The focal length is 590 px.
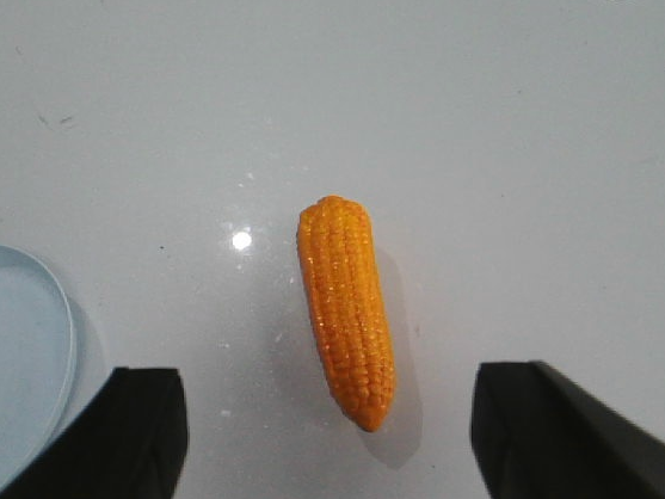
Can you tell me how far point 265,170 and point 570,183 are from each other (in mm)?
203

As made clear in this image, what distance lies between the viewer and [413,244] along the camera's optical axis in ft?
1.231

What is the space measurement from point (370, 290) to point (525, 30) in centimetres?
24.8

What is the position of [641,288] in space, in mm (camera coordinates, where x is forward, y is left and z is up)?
(341, -175, -22)

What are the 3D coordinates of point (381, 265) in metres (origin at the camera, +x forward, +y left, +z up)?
(0.372, -0.031, -0.010)

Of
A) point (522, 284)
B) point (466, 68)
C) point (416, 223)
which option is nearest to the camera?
point (522, 284)

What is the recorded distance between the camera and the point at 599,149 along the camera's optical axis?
15.15 inches

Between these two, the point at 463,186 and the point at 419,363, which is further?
the point at 463,186

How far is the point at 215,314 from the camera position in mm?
374

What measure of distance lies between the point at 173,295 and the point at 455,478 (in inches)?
8.06

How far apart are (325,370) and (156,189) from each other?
19.8 cm

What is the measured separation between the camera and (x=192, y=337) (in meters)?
0.370

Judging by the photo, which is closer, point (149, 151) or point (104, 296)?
point (104, 296)

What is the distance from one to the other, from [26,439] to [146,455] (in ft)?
1.060

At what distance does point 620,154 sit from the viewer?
38.1 centimetres

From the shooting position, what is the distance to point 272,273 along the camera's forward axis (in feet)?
1.251

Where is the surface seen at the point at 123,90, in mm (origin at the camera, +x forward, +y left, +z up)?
(477, 170, 130)

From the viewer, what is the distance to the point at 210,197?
0.416m

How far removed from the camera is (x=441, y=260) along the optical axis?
367mm

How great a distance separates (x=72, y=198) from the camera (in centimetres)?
43.4

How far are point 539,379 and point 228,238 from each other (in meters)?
0.315

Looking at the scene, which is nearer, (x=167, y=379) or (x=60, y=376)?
(x=167, y=379)

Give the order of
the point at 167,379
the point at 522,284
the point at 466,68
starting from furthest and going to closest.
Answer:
the point at 466,68 > the point at 522,284 > the point at 167,379
